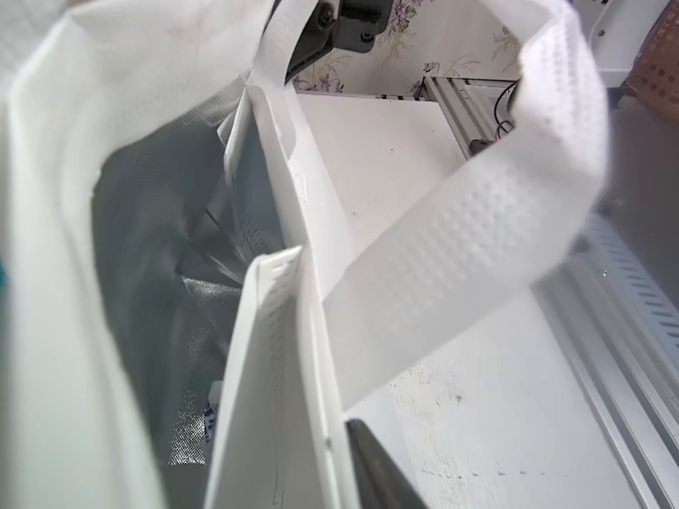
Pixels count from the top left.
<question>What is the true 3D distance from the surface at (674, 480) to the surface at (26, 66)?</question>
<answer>My estimate is 45.4 cm.</answer>
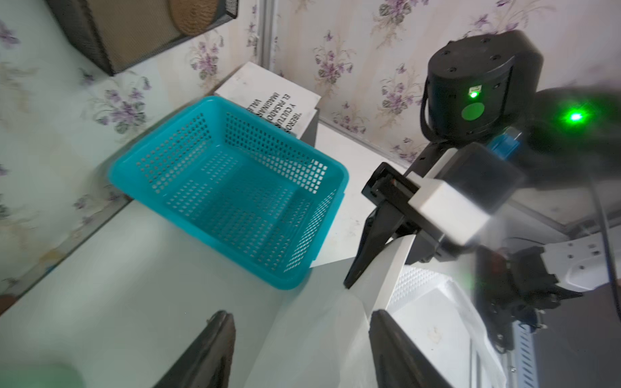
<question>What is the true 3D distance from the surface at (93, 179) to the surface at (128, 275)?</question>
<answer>My estimate is 17.5 cm.</answer>
